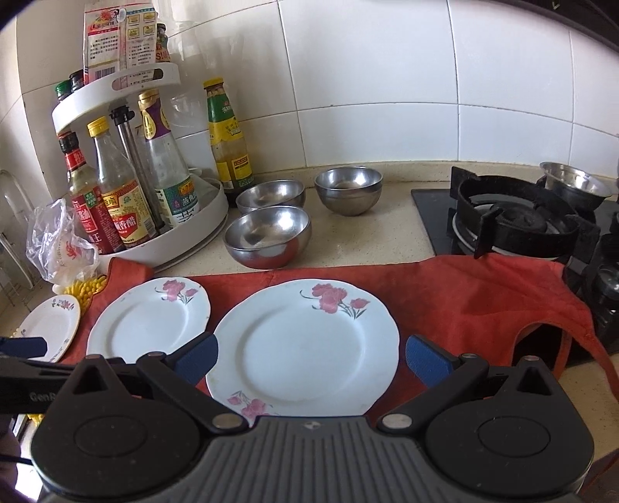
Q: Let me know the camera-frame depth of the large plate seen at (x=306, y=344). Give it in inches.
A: 10 inches
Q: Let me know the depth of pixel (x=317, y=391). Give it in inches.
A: 9 inches
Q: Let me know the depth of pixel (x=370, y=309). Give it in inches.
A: 11 inches
